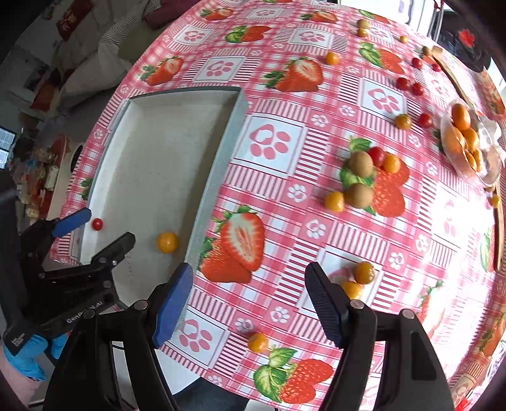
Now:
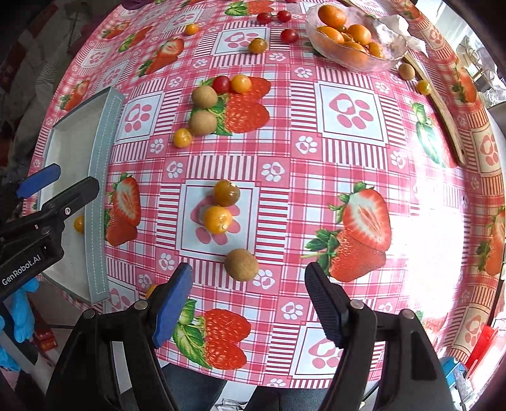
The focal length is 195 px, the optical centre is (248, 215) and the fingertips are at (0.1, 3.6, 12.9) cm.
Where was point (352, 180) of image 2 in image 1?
[436, 278]
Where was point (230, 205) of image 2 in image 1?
[364, 284]
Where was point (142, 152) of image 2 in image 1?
[275, 191]
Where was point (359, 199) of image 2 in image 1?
[435, 293]
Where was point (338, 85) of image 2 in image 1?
[449, 190]
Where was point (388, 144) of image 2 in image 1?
[464, 252]
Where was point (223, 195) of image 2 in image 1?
[364, 276]
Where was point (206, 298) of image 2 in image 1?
[307, 350]
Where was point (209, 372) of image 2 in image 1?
[276, 405]
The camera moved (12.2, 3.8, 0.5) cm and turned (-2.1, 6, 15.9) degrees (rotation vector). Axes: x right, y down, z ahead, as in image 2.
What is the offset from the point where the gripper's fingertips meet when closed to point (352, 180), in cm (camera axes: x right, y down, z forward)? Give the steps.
Same point in image 1: (436, 278)
Lens distortion: too large to triangulate
Depth by eye ≈ 15.5 cm
Right of the camera ≈ 9.3 cm
Down from the camera ≈ -3.1 cm
Offset = (right, down, depth) − fingertips = (9.3, -3.1, 15.5) − (0.1, 3.6, 12.9) = (9.2, -6.7, 2.6) cm
If I closed now, would that point be between the fingertips? no
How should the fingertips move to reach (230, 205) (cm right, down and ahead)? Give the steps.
Same point in image 1: (364, 284)
Lens distortion: too large to triangulate
Depth by eye ≈ 16.1 cm
Right of the camera = (x − centre x) × depth / focal length = (230 − 248) × 16.1 / 195 = -1.5 cm
Down from the camera = (y − centre y) × depth / focal length = (205 − 215) × 16.1 / 195 = -0.8 cm
Offset = (right, down, depth) − fingertips = (-1.5, -0.8, 16.1) − (0.1, 3.6, 12.9) = (-1.6, -4.4, 3.2) cm
If I closed now, would that point be between the fingertips? no
